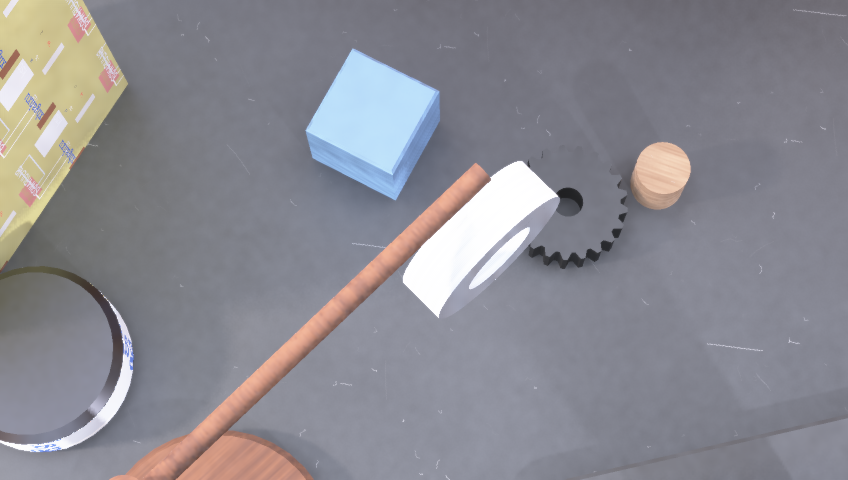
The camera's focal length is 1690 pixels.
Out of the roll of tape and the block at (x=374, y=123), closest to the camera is the roll of tape.
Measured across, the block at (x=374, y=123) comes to 5.7 centimeters.
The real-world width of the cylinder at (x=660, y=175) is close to 2.5 centimeters.
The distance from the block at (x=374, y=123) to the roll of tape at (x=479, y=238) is 21.6 centimeters.
